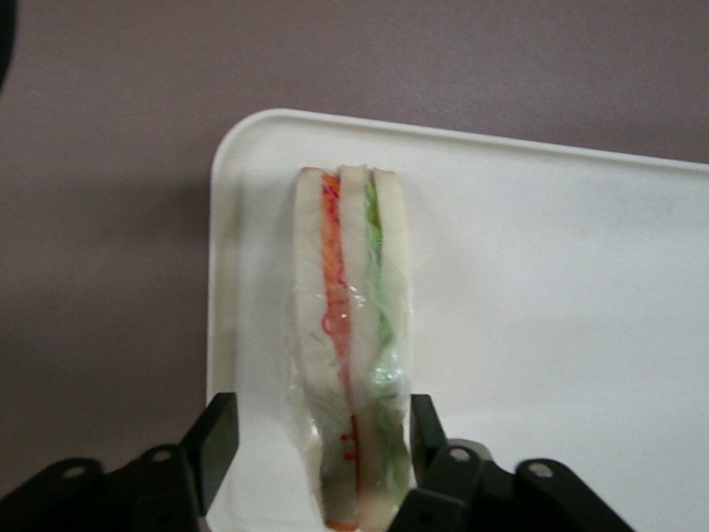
(1) Estimate the distance between the camera and pixel (537, 318).
Solution: about 9.5 inches
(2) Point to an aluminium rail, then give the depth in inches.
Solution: not visible
(3) Point to the tray.
Solution: (554, 288)
